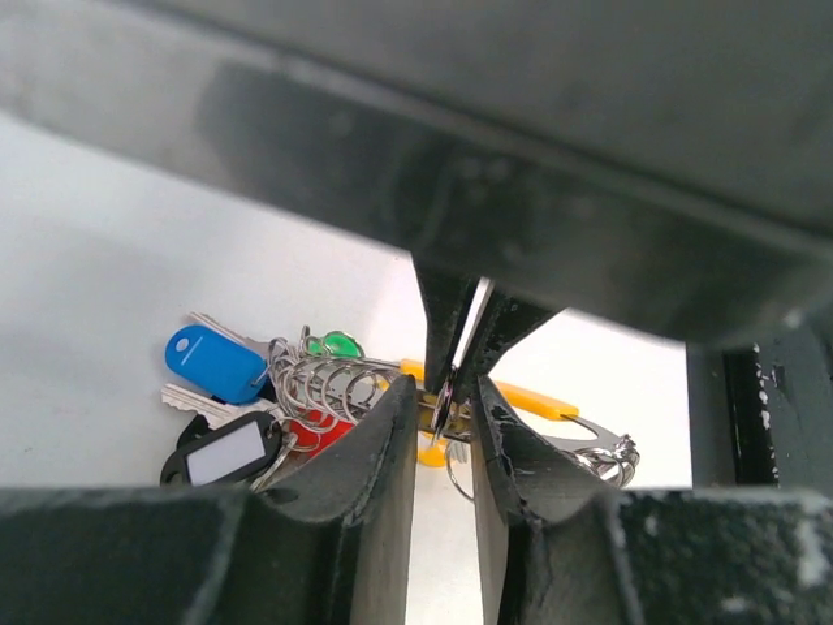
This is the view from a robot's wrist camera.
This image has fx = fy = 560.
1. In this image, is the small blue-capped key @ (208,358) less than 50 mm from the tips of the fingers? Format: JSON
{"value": false}
